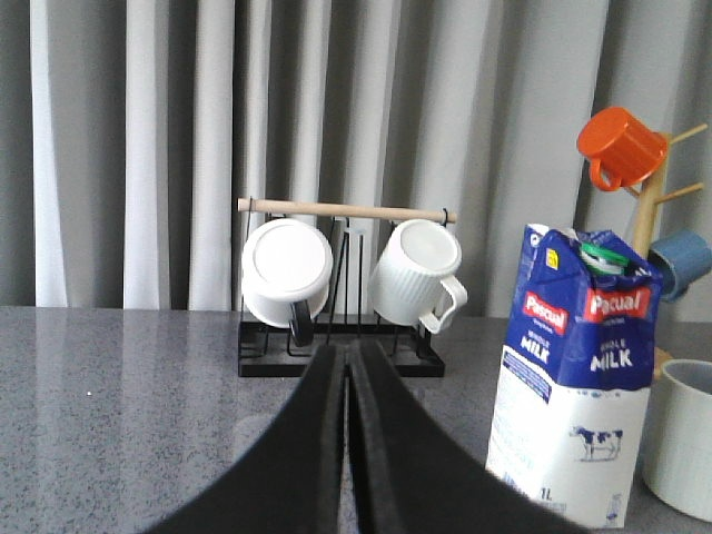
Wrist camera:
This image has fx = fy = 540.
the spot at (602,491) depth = 14.4 in
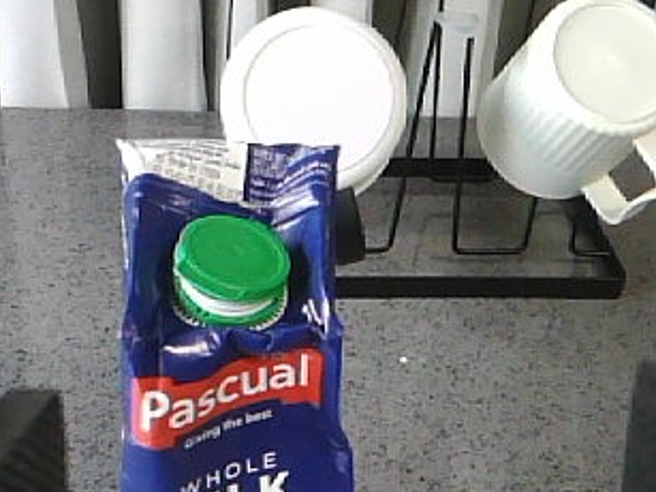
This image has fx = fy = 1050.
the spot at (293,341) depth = 10.9 in
